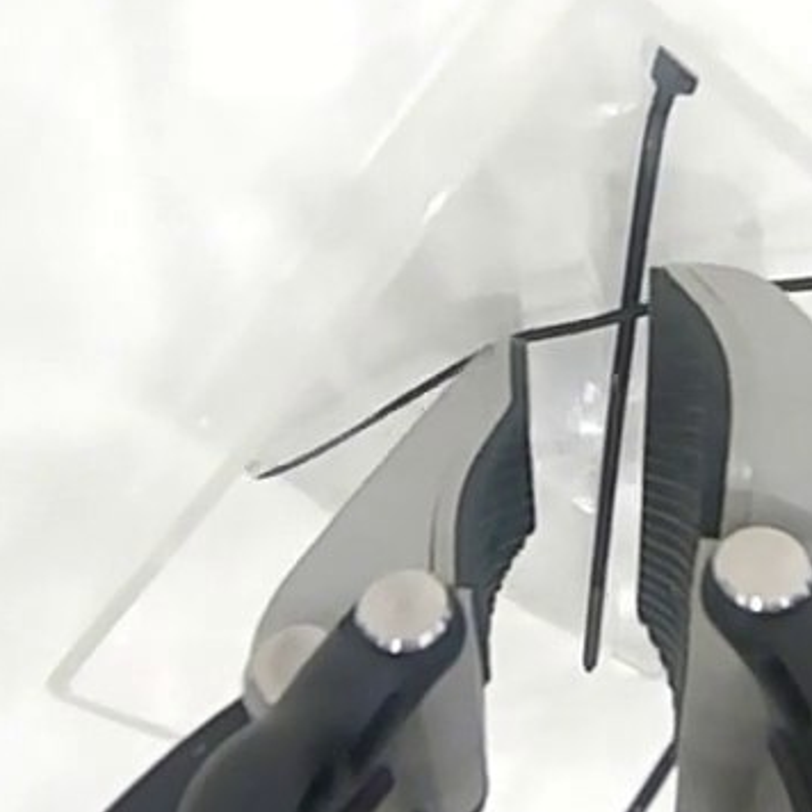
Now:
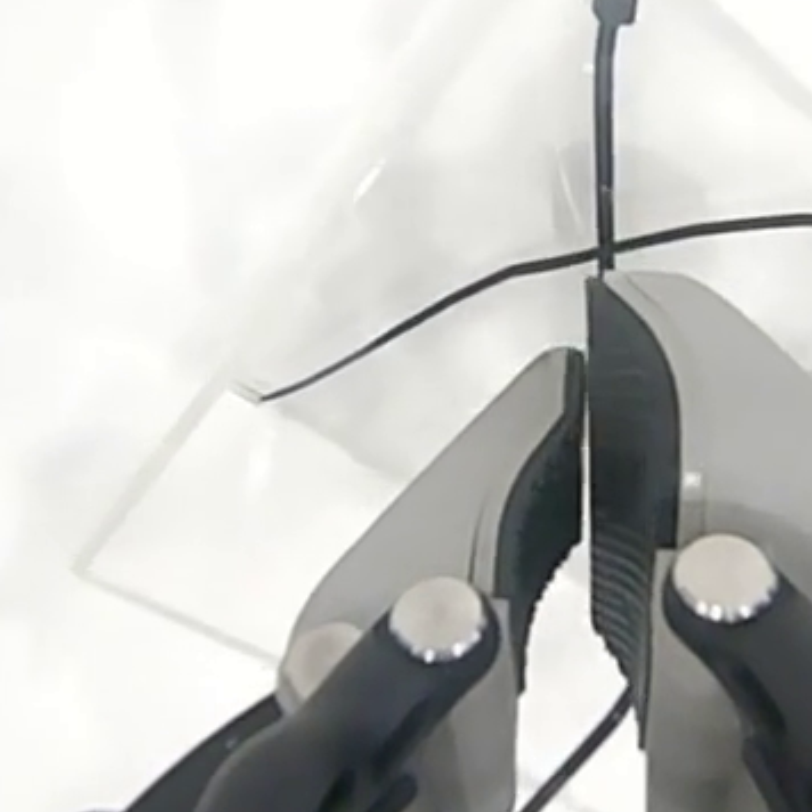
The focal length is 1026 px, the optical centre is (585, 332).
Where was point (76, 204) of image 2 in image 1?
[57, 271]
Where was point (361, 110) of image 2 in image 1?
[363, 174]
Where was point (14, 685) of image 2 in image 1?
[3, 747]
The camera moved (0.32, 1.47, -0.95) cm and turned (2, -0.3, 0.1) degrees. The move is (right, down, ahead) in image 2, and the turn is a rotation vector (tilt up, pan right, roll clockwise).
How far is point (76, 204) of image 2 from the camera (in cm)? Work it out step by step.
Same point in image 1: (57, 271)
Lens distortion: small
With the camera's turn undone = (57, 271) rotated by (-2, 0.3, -0.1) degrees = (64, 308)
Parallax in y = 308 − 204 = 104 px
Pixels from centre = 308 − 332 = -24 px
Depth = (focal length × move down − pixels from centre × move ahead) ÷ parallax = (1026 × 1.47 − (-24) × (-0.95)) ÷ 104 = (1508.22 − 22.8) ÷ 104 = 1485.42 ÷ 104 = 14.3 cm
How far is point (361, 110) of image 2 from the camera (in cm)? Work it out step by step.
Same point in image 1: (363, 174)
Lens distortion: small
With the camera's turn undone = (363, 174) rotated by (-2, 0.3, -0.1) degrees = (369, 211)
Parallax in y = 211 − 110 = 101 px
Pixels from centre = 211 − 332 = -121 px
Depth = (focal length × move down − pixels from centre × move ahead) ÷ parallax = (1026 × 1.47 − (-121) × (-0.95)) ÷ 101 = (1508.22 − 114.95) ÷ 101 = 1393.27 ÷ 101 = 13.8 cm
